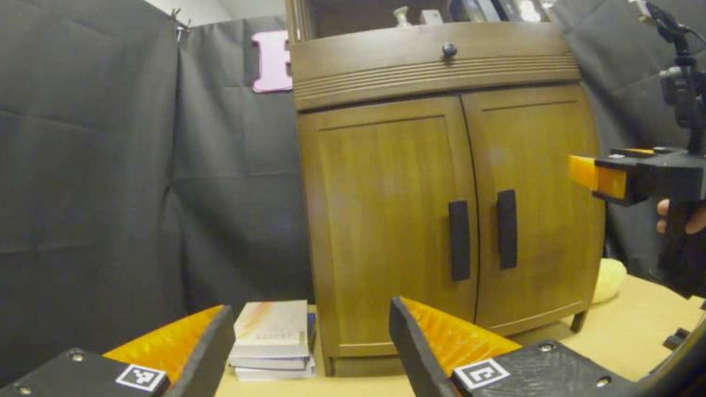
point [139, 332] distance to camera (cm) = 77
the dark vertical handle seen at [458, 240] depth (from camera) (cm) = 49
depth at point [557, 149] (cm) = 48
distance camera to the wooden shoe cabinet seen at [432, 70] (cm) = 50
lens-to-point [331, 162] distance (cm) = 52
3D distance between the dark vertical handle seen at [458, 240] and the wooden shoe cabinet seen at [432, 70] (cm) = 35
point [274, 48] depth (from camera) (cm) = 120
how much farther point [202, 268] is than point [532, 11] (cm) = 60
